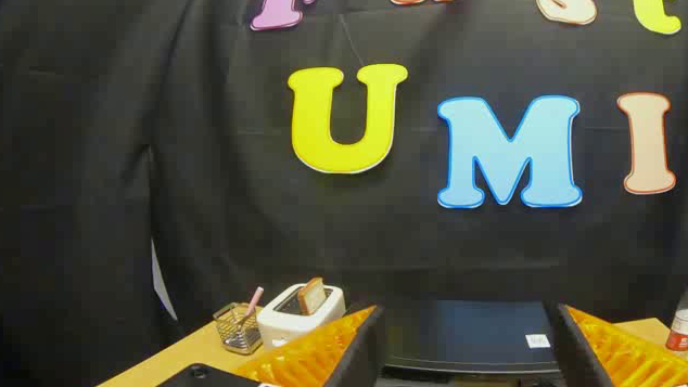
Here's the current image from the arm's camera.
Q1. Which is more close to camera, the surface at column 296, row 379 or the surface at column 314, row 192?
A1. The surface at column 296, row 379

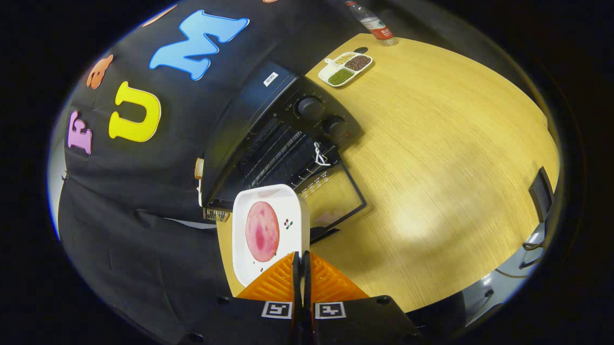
Q2. Which is more close to camera, the surface at column 234, row 161 or the surface at column 317, row 95?
A2. The surface at column 317, row 95

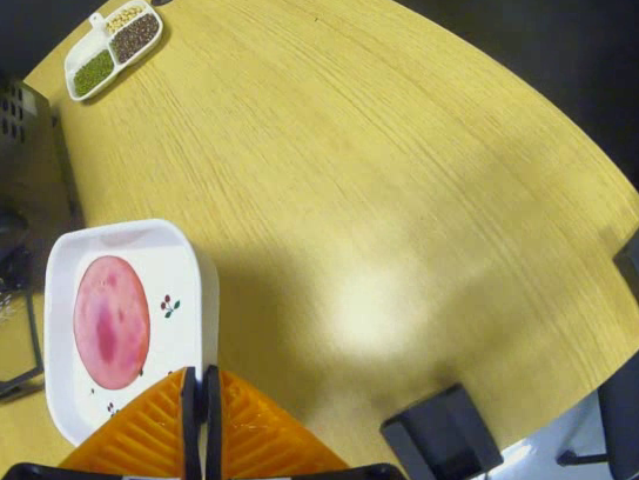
Q3. Which is more close to camera, the surface at column 441, row 459 or the surface at column 40, row 218?
A3. The surface at column 441, row 459

